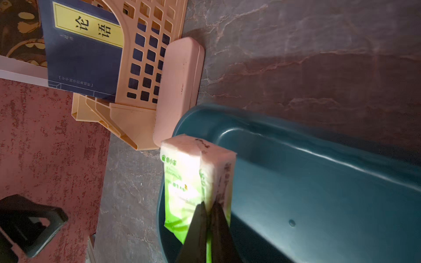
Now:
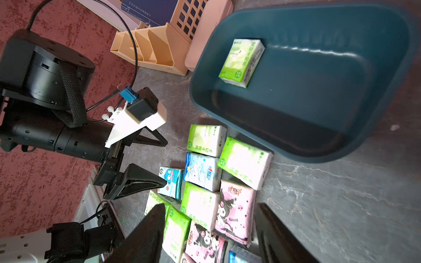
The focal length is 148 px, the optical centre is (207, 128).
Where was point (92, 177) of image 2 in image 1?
[88, 251]
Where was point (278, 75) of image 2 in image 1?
[295, 193]
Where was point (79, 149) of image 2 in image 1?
moved
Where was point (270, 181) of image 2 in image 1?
out of view
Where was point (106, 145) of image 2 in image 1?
out of view
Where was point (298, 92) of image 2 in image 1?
[344, 244]
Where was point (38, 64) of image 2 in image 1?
moved
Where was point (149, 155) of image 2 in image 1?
[136, 251]
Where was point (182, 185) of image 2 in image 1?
out of view
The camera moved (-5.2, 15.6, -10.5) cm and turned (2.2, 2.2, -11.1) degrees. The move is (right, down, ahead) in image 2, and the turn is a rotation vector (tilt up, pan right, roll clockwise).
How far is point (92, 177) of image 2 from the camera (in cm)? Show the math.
Match in image 1: (88, 251)
Lens distortion: small, but non-square pixels can throw off triangulation
Estimated depth ~ 61.2 cm
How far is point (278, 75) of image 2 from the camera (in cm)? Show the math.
Match in image 1: (295, 193)
Lens distortion: small, but non-square pixels can throw off triangulation
Estimated depth ~ 24.0 cm
